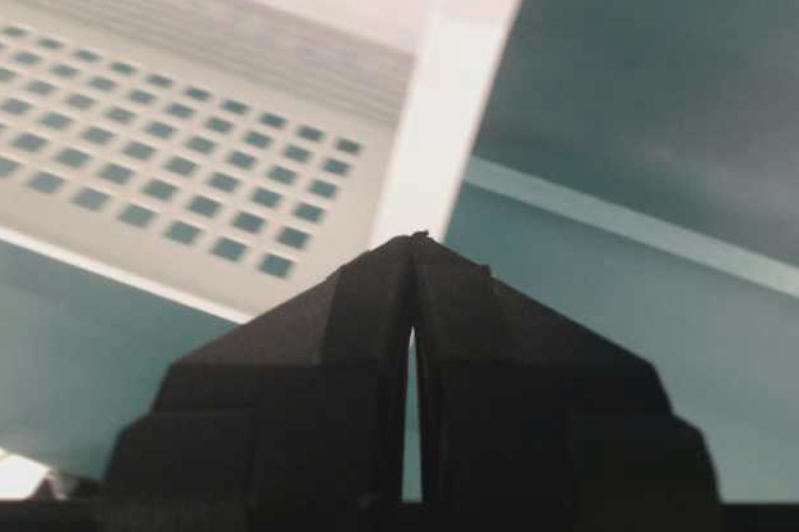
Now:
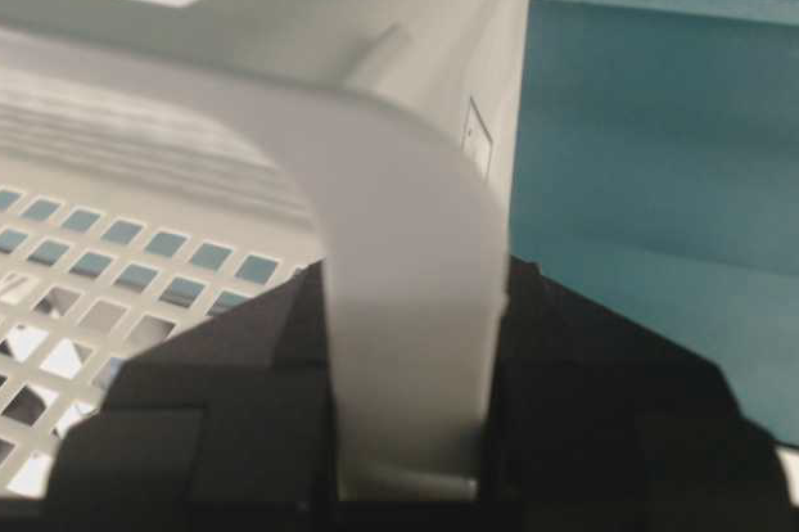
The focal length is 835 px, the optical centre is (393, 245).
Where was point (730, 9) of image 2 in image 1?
[500, 194]
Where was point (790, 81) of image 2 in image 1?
[552, 280]
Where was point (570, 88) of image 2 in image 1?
hidden
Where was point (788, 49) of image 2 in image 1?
[554, 247]
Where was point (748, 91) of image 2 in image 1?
[507, 282]
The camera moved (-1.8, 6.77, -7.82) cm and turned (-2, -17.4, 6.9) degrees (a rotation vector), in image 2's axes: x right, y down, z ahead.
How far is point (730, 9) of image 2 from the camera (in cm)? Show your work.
Match in image 1: (500, 194)
Lens distortion: small
Corrected for the turn = (500, 194) rotated by (2, 17.4, -6.9) degrees = (767, 129)
Shift in y = 129 - 9 = 120 px
Pixels from centre = 129 - 245 = -116 px
Depth = (focal length * move down - pixels from centre * move ahead) / shift = (835 * 6.77 - (-116) * (-7.82)) / 120 = (5652.95 - 907.12) / 120 = 4745.83 / 120 = 39.5 cm
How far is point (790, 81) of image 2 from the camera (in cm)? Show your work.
Match in image 1: (552, 280)
Lens distortion: small
Corrected for the turn = (552, 280) rotated by (2, 17.4, -6.9) degrees = (841, 215)
Shift in y = 215 - 81 = 134 px
Pixels from centre = 215 - 245 = -30 px
Depth = (focal length * move down - pixels from centre * move ahead) / shift = (835 * 6.77 - (-30) * (-7.82)) / 134 = (5652.95 - 234.6) / 134 = 5418.35 / 134 = 40.4 cm
